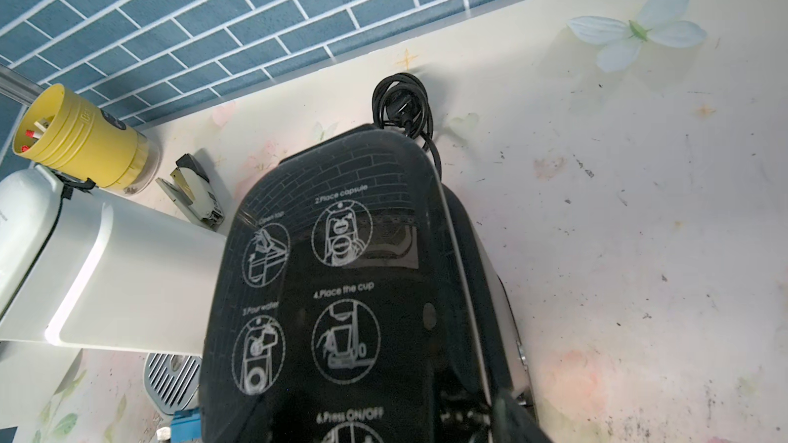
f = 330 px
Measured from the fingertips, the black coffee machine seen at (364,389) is 1.2 cm away.
